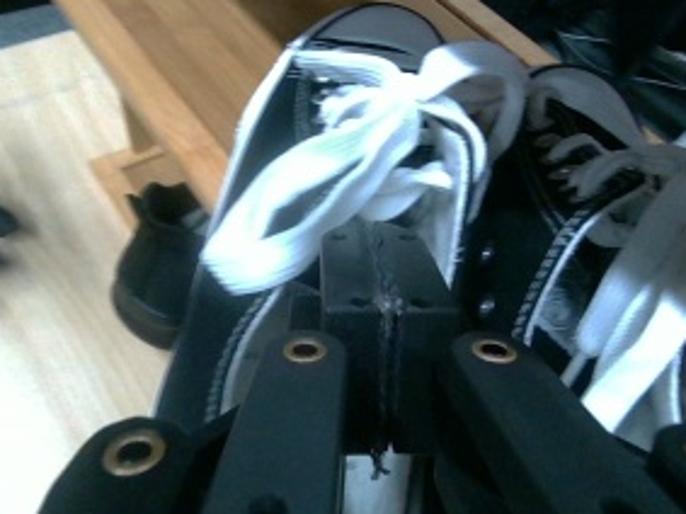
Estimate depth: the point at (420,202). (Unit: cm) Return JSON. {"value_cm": 13.7}
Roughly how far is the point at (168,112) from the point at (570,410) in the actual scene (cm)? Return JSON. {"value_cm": 22.1}
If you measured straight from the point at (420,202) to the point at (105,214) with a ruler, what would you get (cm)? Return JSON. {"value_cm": 35.9}
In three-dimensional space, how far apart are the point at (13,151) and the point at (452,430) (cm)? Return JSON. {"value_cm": 48.5}
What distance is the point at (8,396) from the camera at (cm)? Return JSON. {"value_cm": 33.5}
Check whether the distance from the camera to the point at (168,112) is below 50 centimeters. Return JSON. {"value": true}
